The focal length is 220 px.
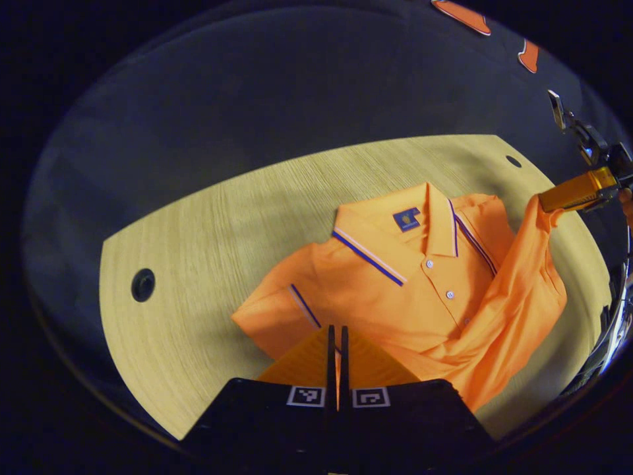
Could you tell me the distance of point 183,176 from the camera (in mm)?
273

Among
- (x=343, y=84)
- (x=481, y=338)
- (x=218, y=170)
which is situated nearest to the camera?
(x=481, y=338)

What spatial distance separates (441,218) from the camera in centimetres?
25.0

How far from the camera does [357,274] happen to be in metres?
0.219

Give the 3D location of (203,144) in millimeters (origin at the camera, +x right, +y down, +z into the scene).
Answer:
(-163, -148, 240)

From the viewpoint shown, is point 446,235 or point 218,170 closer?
point 446,235

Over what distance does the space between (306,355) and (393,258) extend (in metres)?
0.160

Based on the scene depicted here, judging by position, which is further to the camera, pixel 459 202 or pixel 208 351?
pixel 459 202

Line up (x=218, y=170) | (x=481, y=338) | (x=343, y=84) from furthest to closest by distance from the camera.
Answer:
(x=218, y=170)
(x=343, y=84)
(x=481, y=338)

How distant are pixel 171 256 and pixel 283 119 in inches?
10.79

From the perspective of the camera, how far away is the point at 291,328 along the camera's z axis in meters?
0.191

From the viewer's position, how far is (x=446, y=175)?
1.047 ft

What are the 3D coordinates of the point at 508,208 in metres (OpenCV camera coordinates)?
(0.357, -0.065, 0.272)

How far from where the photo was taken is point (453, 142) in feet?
1.279

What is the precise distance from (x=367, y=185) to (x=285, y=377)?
0.297 meters

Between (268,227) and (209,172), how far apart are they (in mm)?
153

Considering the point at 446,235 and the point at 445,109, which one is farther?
the point at 445,109

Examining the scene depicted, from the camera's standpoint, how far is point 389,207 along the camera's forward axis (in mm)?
272

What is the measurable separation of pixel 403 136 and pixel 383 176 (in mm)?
160

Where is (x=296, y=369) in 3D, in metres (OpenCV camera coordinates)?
(-0.012, 0.075, 0.087)

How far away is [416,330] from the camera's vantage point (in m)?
0.179

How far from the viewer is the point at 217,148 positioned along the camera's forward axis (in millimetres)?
260

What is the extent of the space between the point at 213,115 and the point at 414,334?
0.374 m
